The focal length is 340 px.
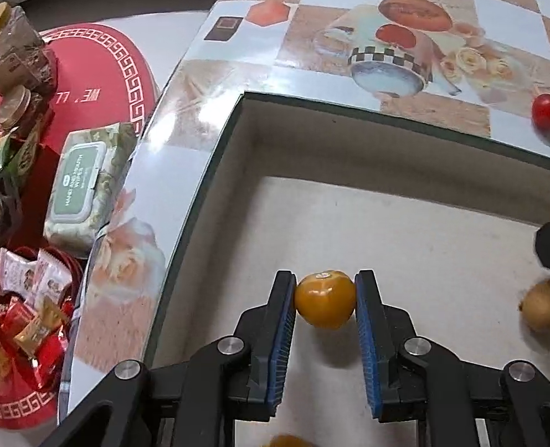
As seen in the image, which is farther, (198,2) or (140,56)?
(198,2)

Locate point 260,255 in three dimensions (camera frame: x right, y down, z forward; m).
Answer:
(-0.007, 0.014, 0.154)

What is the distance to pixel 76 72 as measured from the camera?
0.495 m

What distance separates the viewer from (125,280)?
16.2 centimetres

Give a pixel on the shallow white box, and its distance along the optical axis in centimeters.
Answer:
(434,169), 14.9 centimeters

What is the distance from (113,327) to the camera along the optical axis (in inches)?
6.14

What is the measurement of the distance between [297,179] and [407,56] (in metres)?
0.109

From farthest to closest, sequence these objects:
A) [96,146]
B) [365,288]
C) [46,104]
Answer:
[46,104], [96,146], [365,288]

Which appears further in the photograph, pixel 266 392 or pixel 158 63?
pixel 158 63

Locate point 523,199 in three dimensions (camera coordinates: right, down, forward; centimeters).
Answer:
(12.5, -1.0, 14.1)

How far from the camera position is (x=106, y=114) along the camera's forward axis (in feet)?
1.471

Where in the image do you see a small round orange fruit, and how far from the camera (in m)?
[324,299], 0.112 m

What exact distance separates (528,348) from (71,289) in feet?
1.323

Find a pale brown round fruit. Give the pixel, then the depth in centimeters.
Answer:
(549, 305), 10.6 centimeters

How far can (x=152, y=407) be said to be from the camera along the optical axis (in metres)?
0.073

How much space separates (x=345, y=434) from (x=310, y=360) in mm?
37

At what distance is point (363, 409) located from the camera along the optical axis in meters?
0.126

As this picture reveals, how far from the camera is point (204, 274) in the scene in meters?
0.152

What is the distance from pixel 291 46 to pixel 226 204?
0.110 m

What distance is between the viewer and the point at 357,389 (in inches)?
5.08
